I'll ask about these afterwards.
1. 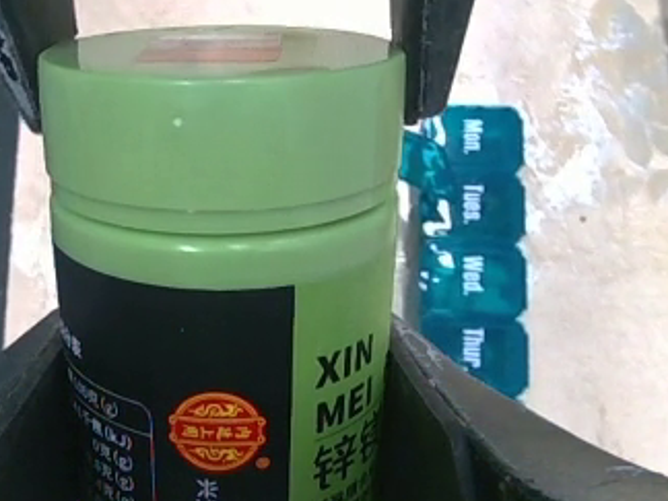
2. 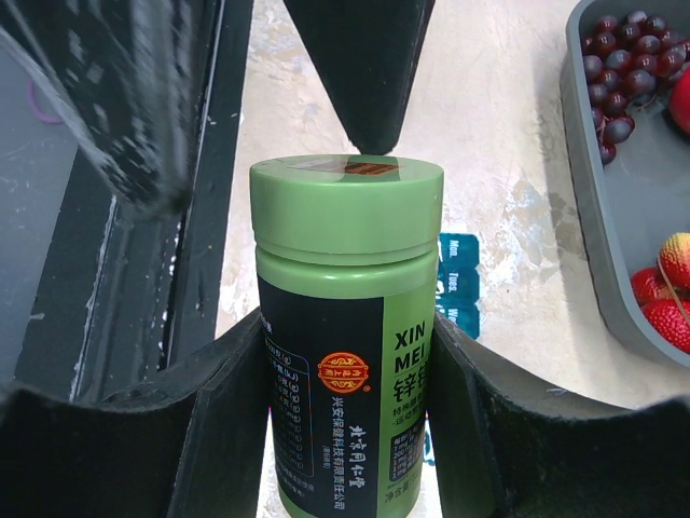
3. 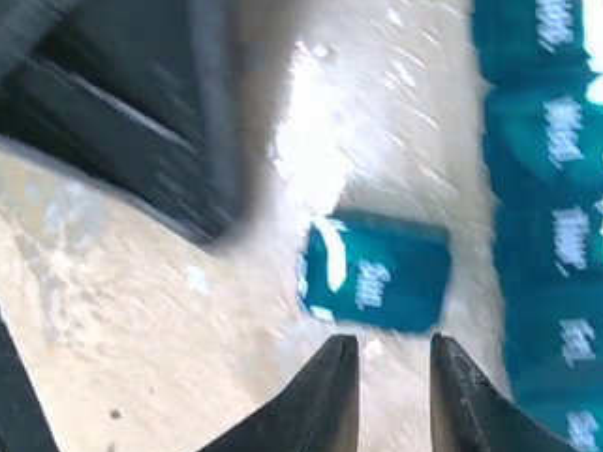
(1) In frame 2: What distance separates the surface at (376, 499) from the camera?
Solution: 12.0 cm.
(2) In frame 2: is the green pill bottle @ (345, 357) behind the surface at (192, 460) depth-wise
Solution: Yes.
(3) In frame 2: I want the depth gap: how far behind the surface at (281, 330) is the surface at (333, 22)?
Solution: 2.1 cm.
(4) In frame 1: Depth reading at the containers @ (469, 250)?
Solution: 31.5 cm.
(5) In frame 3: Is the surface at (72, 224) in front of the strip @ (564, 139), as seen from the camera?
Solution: No.
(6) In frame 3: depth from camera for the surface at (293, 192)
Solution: 22.0 cm.
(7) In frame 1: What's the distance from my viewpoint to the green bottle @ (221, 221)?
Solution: 9.2 cm.
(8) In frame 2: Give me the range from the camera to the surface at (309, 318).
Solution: 9.9 cm.
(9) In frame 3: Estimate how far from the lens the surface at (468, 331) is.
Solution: 21.8 cm.
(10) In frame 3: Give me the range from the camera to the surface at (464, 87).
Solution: 19.9 cm.
